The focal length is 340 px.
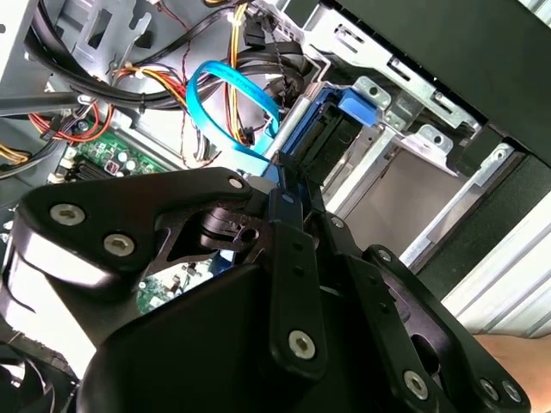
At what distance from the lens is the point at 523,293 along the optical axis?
35.4 cm

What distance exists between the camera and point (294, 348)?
6.2 cm

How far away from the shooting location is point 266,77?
28.5cm

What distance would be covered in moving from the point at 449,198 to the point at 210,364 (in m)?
0.14

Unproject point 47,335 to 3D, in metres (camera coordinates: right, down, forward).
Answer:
(-0.048, 0.028, 0.071)

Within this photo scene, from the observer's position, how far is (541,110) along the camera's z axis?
0.429 ft

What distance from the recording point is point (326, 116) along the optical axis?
0.512 ft

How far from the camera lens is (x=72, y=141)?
0.29 metres

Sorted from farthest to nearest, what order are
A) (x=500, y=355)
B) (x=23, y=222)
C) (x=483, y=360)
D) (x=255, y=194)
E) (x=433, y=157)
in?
(x=500, y=355) > (x=433, y=157) > (x=255, y=194) > (x=483, y=360) > (x=23, y=222)

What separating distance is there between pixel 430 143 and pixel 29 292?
0.502 ft

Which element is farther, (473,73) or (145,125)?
(145,125)

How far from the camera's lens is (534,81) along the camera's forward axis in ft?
0.42

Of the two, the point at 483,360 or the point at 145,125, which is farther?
the point at 145,125

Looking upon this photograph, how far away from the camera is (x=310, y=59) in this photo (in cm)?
23.7

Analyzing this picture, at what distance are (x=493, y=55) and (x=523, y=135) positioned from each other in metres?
0.03

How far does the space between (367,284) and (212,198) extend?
4.9 cm

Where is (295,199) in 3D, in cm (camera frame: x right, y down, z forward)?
(0.8, -0.2, 12.5)

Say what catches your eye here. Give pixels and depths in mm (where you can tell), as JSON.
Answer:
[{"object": "disk", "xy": [331, 128], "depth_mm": 155}, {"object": "light blue flat cable", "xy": [220, 95]}]
